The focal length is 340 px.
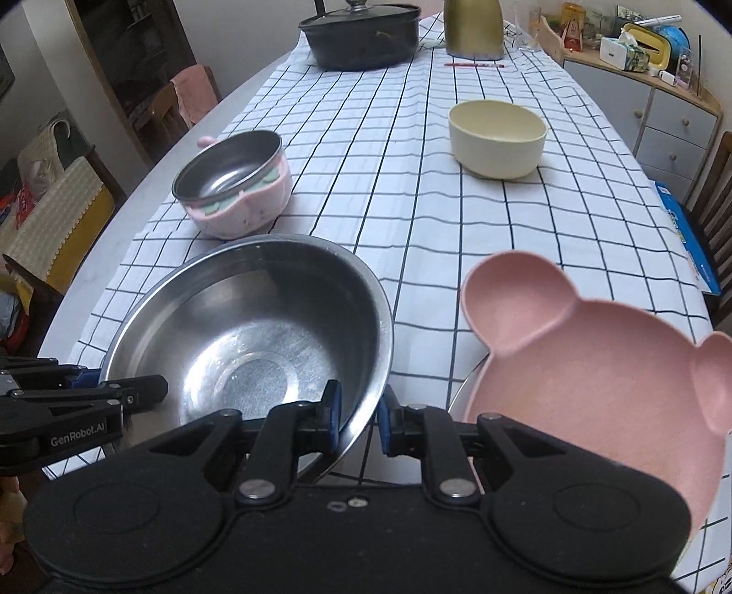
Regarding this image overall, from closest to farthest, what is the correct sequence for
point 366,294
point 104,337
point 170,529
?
point 170,529 < point 366,294 < point 104,337

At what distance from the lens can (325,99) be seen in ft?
1.67

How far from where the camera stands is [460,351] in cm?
23.1

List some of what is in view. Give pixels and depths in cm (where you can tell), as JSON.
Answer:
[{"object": "cream bowl", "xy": [497, 137]}, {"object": "pink bear-shaped plate", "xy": [595, 366], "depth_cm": 17.3}]

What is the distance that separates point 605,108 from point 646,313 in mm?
861

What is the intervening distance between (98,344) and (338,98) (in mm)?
522

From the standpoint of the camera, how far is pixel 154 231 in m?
0.38

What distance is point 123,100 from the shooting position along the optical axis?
225.8 cm

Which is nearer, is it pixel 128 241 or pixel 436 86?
pixel 128 241

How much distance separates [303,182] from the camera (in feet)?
1.22

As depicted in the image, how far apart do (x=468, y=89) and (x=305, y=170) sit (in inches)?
13.40

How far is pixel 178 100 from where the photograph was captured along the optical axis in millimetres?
924

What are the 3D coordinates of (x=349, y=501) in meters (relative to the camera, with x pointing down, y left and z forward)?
(0.034, 0.002, 0.054)

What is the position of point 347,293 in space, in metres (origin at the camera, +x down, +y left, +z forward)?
(-0.010, 0.007, 0.185)

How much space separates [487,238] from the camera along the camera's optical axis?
0.931 ft

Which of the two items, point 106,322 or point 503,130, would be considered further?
point 503,130

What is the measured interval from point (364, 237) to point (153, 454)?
270 mm

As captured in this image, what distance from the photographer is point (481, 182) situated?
0.33 meters
